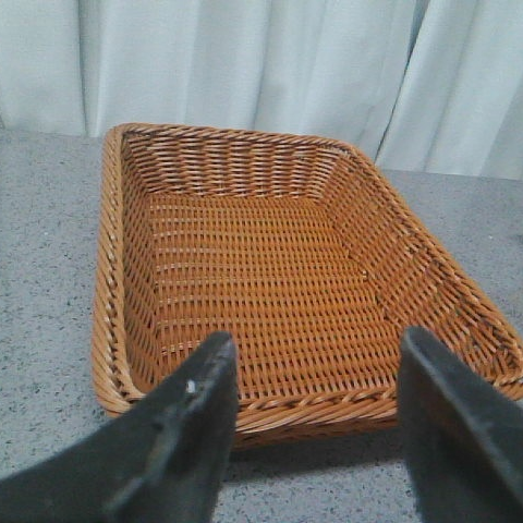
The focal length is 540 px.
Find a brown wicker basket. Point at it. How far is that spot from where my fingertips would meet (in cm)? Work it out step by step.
Where the fingertips would meet: pixel (314, 392), depth: about 11.6 cm
Brown wicker basket: pixel (294, 410), depth: about 24.6 cm
Forward = object depth - fingertip depth = 24.6 - 11.6 = 13.0 cm
Right of the fingertips: about -1.0 cm
Down from the fingertips: about 4.5 cm
Straight-line distance = sqrt(forward^2 + right^2 + down^2) = sqrt(13.0^2 + (-1.0)^2 + 4.5^2) = 13.8 cm
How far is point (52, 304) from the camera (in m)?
0.358
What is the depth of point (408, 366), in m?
0.103
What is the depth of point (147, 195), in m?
0.474
